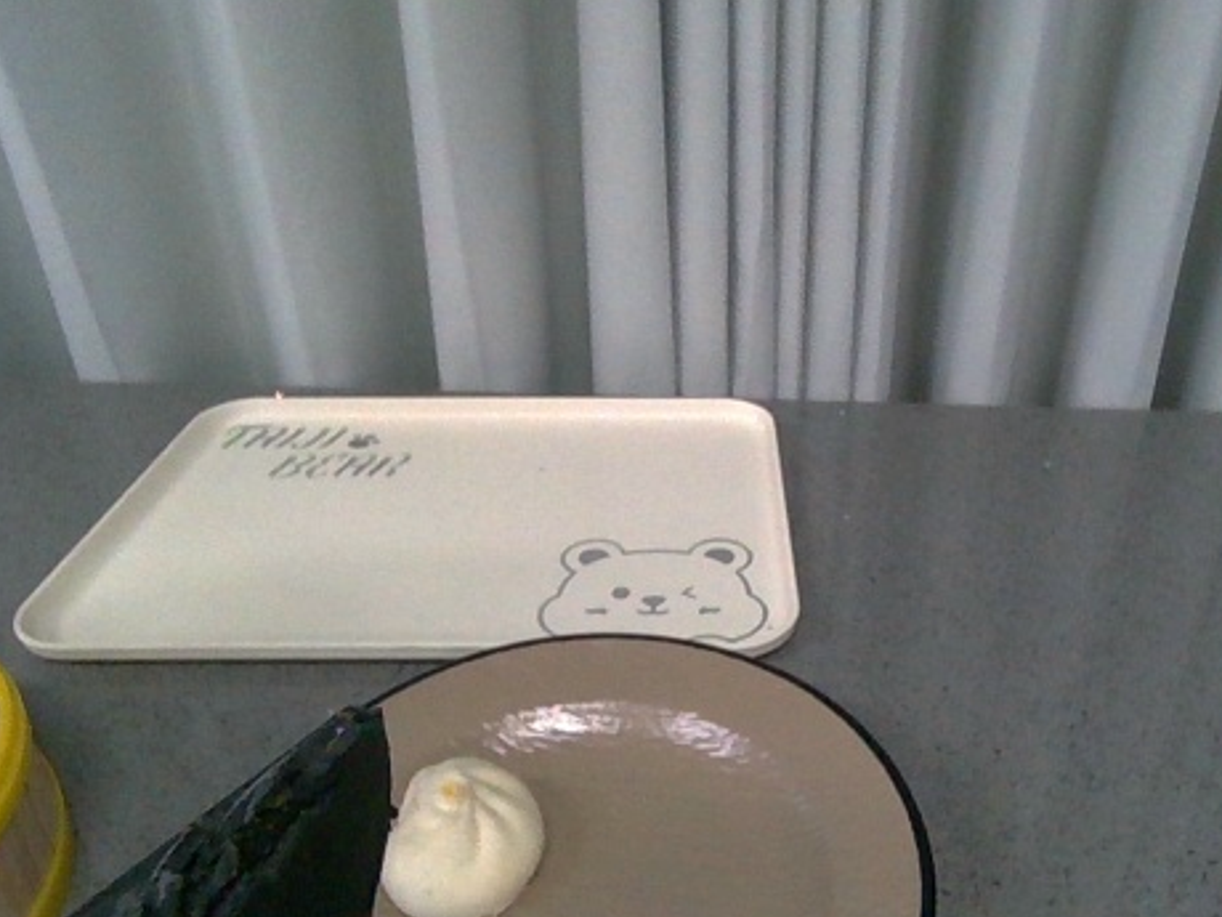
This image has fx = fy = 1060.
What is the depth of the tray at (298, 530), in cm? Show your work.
Actual size ≈ 37.8 cm
Edge pixels: (91, 528), (787, 528)
Size in pixels = 787 - 91 = 696 px
Depth = focal length × actual size / size in pixels = 1060 × 37.8 / 696 = 57.6 cm
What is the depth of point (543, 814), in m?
0.387
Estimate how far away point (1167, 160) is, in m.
0.641
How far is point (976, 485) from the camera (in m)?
0.646
